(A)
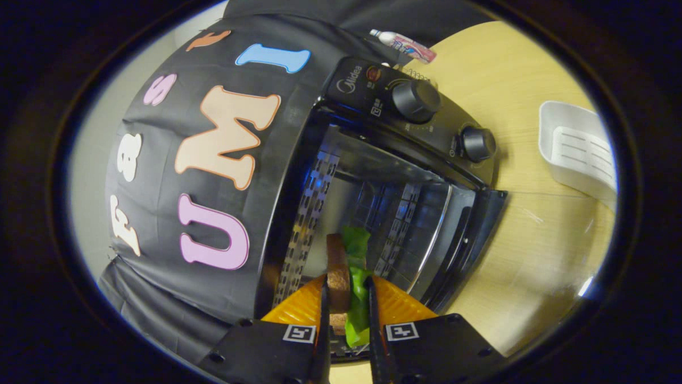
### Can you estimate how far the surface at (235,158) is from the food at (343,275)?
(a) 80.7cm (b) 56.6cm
b

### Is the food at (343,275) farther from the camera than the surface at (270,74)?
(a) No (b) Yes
a

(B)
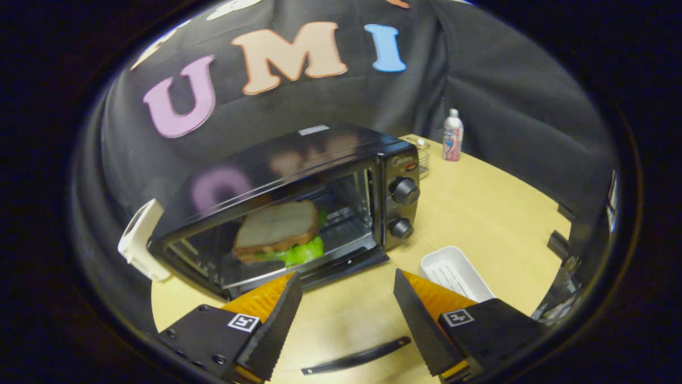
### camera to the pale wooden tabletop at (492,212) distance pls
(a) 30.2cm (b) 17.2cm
a

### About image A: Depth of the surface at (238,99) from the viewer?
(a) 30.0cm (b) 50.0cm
b

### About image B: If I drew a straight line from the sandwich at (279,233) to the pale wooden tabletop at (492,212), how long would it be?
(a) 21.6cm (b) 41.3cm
b

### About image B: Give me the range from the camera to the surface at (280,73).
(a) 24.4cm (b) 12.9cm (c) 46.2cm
c

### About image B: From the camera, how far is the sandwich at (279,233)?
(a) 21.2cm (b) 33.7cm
a

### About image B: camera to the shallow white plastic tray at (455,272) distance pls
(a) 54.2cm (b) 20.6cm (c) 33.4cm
b

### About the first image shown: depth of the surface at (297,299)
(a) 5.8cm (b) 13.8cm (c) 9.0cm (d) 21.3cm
c

